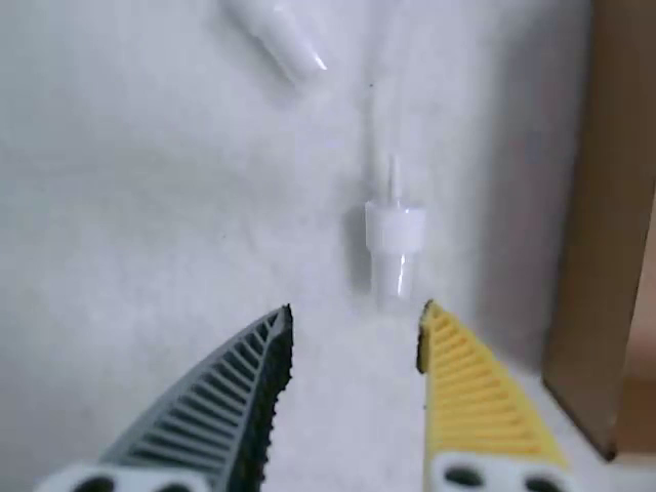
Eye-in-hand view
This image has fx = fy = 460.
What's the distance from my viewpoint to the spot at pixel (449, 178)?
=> 17.6 cm.
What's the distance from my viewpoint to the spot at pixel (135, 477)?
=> 7.3 cm.
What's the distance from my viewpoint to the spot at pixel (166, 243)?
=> 18.0 cm.
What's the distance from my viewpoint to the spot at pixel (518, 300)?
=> 18.8 cm.
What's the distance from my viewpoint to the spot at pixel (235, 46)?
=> 16.5 cm.
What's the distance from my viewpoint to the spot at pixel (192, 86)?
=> 16.9 cm.
